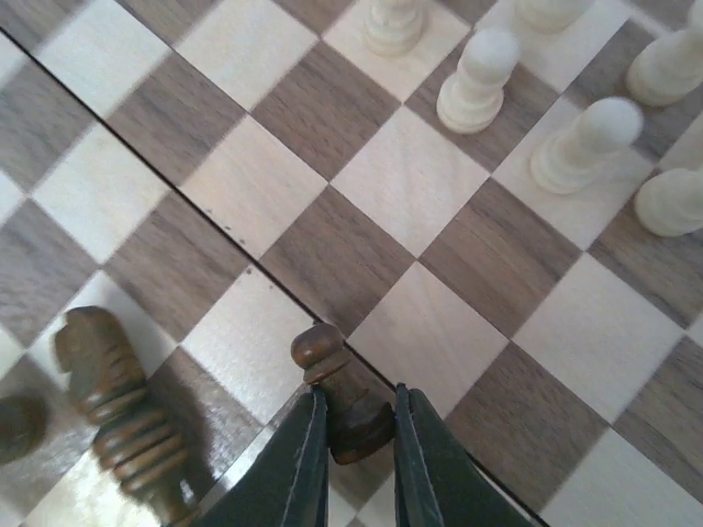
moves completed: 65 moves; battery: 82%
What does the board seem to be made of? Wood, by its visible grain
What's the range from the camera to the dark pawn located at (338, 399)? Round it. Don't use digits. Nine centimetres.
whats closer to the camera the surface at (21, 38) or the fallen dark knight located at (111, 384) The fallen dark knight located at (111, 384).
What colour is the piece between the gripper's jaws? Dark brown
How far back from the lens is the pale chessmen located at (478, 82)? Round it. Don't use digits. Ten centimetres.
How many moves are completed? 65 moves
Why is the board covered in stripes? It isn't; it has a checkered pattern.
